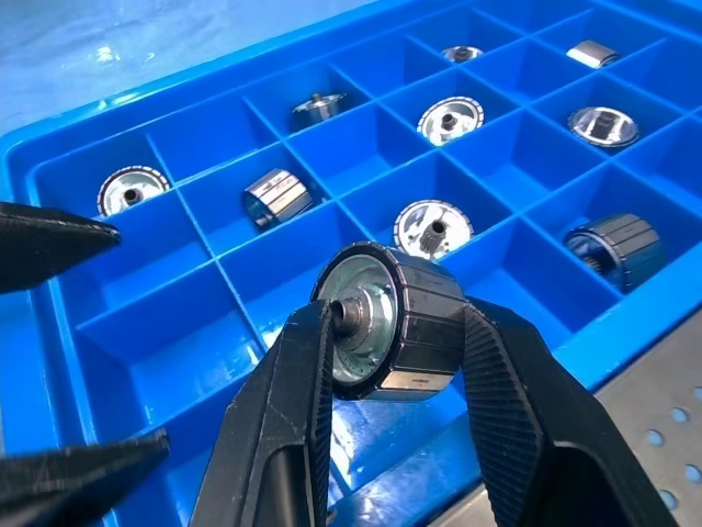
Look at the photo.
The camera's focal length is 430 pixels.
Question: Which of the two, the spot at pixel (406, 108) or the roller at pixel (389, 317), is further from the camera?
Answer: I'd go with the spot at pixel (406, 108).

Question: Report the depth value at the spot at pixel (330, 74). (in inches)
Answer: 10.4 inches.

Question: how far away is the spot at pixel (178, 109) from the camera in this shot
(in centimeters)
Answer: About 22.8 centimeters from the camera.

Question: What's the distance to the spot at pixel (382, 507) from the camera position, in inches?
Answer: Roughly 4.1 inches.

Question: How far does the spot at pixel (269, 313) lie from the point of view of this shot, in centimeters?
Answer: That's 19.8 centimeters.

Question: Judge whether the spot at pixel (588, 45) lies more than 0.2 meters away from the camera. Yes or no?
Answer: Yes

